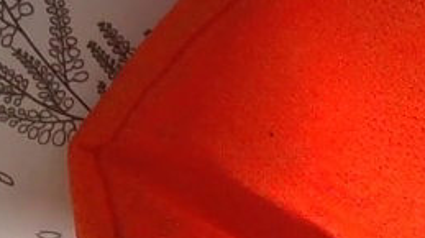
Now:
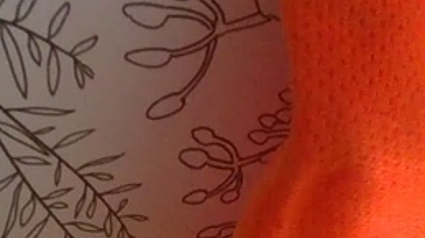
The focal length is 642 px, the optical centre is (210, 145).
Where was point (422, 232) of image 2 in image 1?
out of view
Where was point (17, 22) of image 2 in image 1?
out of view
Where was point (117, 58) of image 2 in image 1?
out of view
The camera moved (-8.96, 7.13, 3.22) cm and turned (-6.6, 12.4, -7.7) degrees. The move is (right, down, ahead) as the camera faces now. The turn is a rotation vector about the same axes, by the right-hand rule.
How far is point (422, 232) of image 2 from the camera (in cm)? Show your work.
Same point in image 1: out of view, so can't triangulate
Estimated depth ≈ 10.2 cm
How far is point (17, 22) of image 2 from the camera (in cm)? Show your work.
Same point in image 1: out of view, so can't triangulate
Estimated depth ≈ 7.0 cm
